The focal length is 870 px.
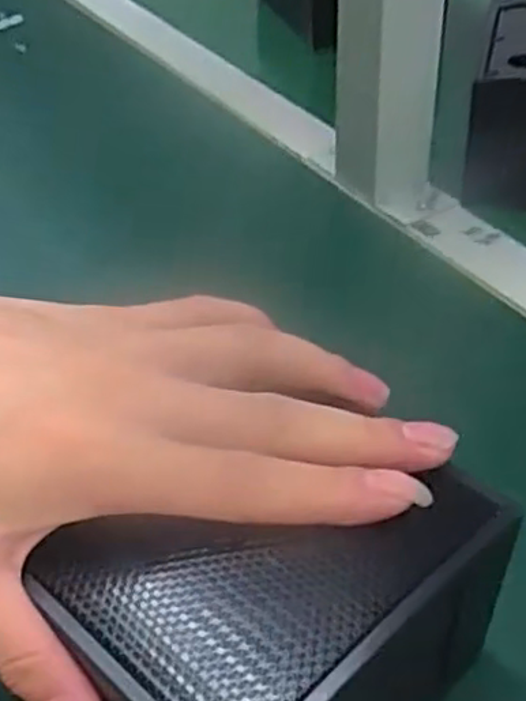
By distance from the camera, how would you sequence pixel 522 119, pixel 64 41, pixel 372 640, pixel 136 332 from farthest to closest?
pixel 64 41
pixel 522 119
pixel 136 332
pixel 372 640

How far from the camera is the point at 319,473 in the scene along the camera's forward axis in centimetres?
24.3

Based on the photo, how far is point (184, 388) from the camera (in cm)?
25.5

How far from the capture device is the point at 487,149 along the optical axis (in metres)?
0.493

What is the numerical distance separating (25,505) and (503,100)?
35.5 cm

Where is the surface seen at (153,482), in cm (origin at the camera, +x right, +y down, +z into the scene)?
(-3.0, 3.6, 23.5)

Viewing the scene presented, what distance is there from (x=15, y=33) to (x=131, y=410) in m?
0.595

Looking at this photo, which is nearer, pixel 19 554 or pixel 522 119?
pixel 19 554

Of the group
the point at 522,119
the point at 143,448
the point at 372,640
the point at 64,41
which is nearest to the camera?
the point at 372,640

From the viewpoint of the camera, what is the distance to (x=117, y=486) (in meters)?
0.233

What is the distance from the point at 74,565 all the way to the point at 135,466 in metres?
0.035

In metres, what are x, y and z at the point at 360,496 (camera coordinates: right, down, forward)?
(0.027, 0.041, 0.238)

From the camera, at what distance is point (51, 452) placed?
0.231 meters

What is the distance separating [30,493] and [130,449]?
29 mm

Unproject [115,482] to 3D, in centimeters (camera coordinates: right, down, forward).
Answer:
(-4.0, 3.6, 23.3)

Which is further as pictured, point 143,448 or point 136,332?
point 136,332

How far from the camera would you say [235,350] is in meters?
0.270

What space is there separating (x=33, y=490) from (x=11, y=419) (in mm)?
20

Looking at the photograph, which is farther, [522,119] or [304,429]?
[522,119]

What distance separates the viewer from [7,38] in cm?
73.7

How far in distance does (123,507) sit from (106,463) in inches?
0.54

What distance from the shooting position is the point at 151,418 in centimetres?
24.4

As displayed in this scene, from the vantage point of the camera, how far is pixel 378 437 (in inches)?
9.98
